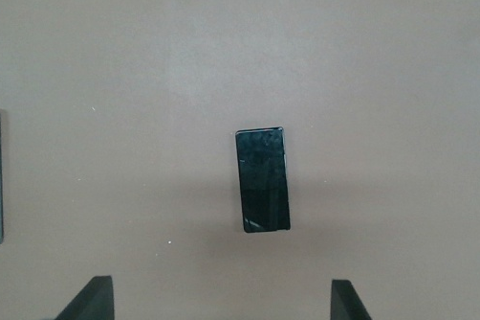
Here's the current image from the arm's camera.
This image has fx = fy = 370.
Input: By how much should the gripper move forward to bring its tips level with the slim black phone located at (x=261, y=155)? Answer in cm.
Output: 39.3
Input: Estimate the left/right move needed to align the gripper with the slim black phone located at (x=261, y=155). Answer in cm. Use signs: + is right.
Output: 3.2
